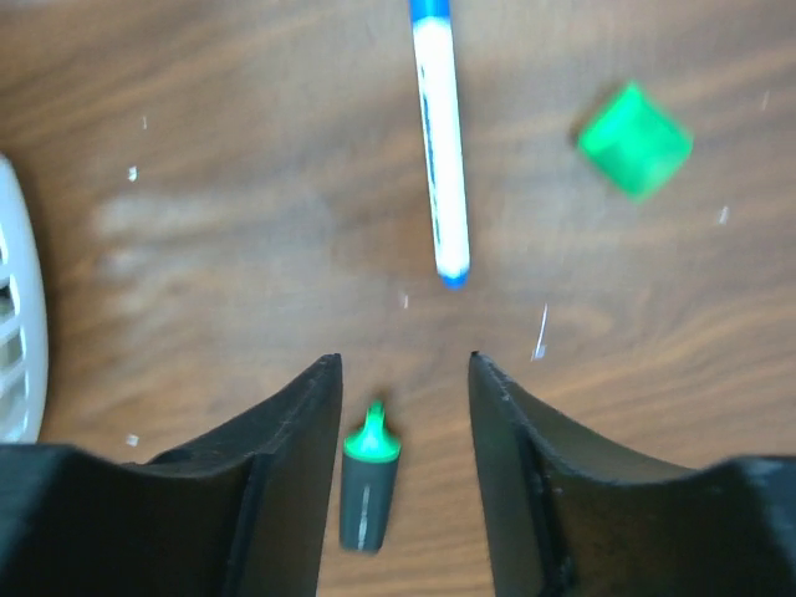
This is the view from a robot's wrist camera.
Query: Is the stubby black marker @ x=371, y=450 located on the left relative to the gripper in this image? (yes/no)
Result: yes
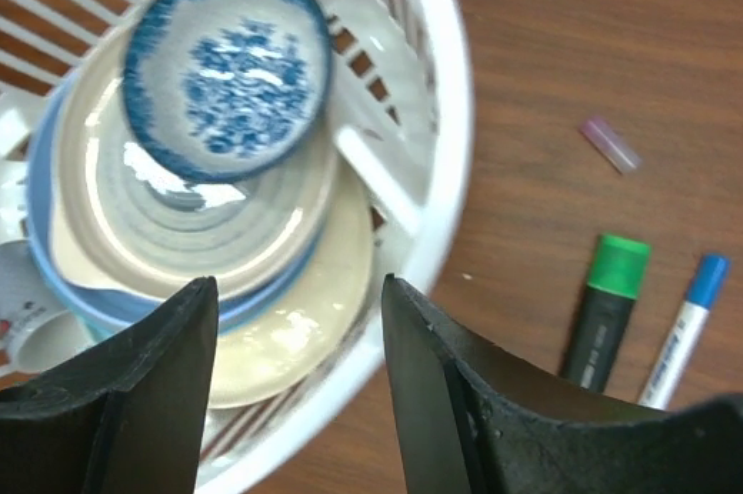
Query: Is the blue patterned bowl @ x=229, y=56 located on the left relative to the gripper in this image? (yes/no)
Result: yes
